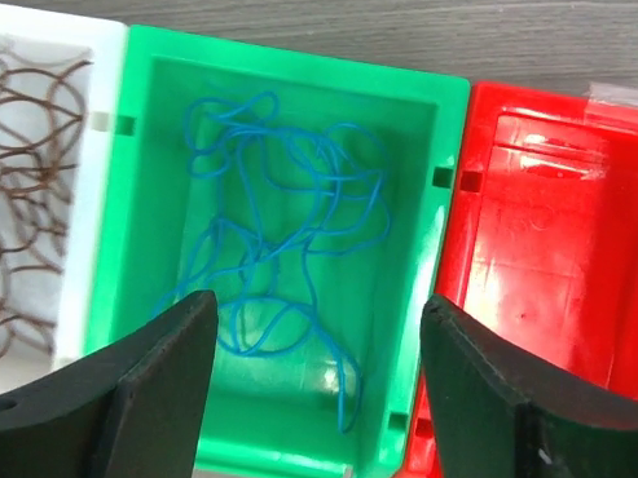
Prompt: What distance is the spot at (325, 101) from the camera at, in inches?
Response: around 8.4 inches

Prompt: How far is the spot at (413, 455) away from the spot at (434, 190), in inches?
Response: around 3.7 inches

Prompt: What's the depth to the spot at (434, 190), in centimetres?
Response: around 19.4 centimetres

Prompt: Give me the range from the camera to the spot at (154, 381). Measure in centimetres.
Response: around 9.8 centimetres

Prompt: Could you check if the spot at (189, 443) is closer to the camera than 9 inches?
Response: yep

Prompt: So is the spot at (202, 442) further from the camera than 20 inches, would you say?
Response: nope

